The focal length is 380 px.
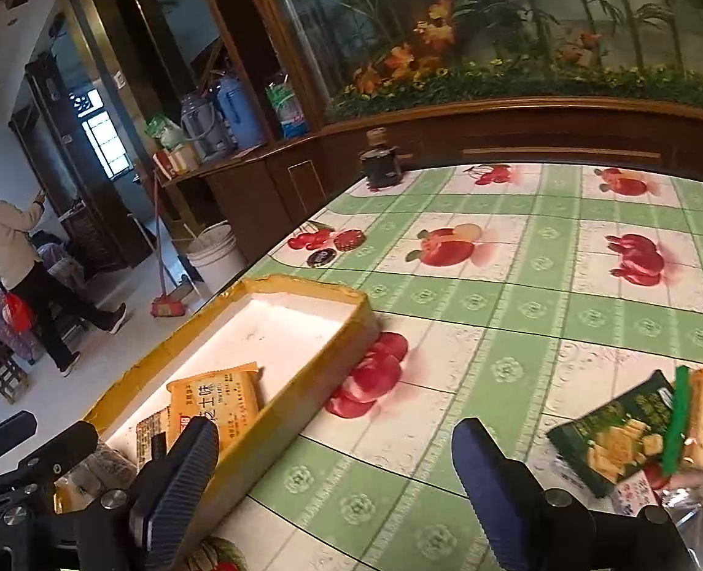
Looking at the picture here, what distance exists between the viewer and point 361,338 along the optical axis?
29.2cm

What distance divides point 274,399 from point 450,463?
0.379 feet

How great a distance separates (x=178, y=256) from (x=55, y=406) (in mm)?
1356

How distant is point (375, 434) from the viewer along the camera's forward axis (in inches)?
9.32

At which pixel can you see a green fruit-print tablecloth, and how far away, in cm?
(508, 292), 30.9 cm

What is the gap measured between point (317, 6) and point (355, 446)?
1479 millimetres

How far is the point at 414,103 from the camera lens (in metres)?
1.201

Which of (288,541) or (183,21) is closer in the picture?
(288,541)

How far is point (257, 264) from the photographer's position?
47.2cm

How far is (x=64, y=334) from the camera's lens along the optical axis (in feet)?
8.381

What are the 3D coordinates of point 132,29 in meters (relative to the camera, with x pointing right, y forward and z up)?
(-1.216, 1.539, 1.530)

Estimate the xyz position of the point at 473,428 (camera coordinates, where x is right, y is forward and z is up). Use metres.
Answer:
(0.036, 0.101, -0.041)

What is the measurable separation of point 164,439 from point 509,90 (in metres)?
1.266

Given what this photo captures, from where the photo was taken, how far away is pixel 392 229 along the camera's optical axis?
0.473 meters

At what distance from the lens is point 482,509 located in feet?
0.269

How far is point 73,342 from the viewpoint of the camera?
8.148 ft

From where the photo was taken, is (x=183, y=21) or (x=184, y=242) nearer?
(x=184, y=242)

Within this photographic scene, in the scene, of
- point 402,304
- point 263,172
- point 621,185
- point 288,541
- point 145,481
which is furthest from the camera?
point 263,172
